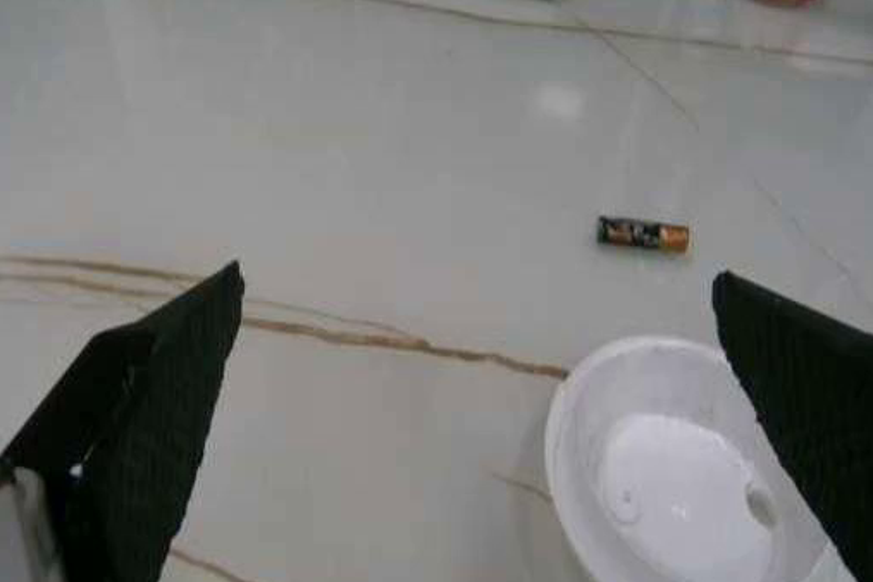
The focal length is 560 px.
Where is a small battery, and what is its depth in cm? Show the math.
Position in the image: (627, 231)
Endpoints: (598, 228), (687, 239)
Span in pixels = sqrt((687 - 598)**2 + (239 - 228)**2) = 90 px
Actual span ~ 4.1 cm
Depth = focal length * actual span / span in pixels = 560 * 4.1 / 90 = 25.5 cm
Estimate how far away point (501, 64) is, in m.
0.386
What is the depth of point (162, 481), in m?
0.084
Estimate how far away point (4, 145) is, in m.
0.326
